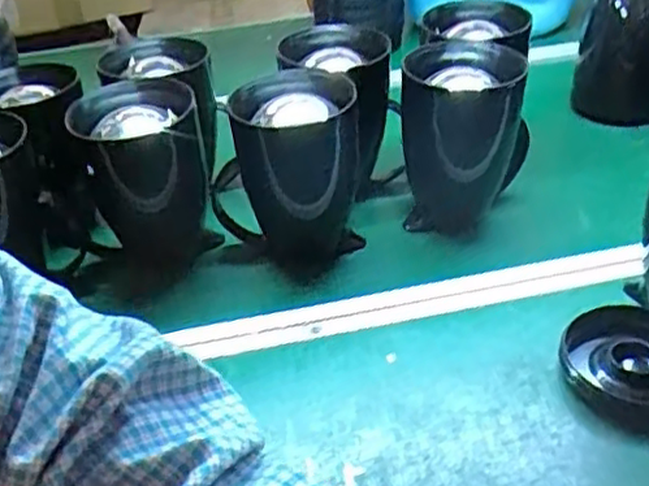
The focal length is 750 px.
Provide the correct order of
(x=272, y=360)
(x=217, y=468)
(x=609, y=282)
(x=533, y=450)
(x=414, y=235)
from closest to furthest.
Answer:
(x=217, y=468) → (x=533, y=450) → (x=272, y=360) → (x=609, y=282) → (x=414, y=235)

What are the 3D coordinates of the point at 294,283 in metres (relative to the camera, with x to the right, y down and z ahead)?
(-0.034, 0.046, 0.848)

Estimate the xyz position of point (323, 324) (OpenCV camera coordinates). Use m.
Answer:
(-0.001, 0.082, 0.752)

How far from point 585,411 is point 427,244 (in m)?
0.295

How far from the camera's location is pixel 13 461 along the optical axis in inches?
9.21

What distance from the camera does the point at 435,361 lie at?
0.705 meters

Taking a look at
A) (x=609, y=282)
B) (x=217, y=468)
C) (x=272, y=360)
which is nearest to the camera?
(x=217, y=468)

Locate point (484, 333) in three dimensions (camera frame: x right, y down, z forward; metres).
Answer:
(0.157, 0.089, 0.740)

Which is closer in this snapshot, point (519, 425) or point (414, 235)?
point (519, 425)

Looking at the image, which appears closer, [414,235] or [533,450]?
[533,450]

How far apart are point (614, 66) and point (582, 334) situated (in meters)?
0.547

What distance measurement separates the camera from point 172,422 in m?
0.269

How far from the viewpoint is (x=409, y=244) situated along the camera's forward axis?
88.3 centimetres

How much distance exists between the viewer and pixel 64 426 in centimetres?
24.5

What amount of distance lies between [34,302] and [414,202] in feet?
2.237

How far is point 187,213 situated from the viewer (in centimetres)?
85.4

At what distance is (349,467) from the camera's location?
609 millimetres

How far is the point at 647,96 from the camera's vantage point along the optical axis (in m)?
1.103

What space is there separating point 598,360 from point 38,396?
0.562 metres

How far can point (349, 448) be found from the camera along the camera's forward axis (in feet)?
2.043

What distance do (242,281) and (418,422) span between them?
292mm

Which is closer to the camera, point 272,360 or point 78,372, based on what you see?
point 78,372

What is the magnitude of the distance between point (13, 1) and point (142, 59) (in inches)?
52.69
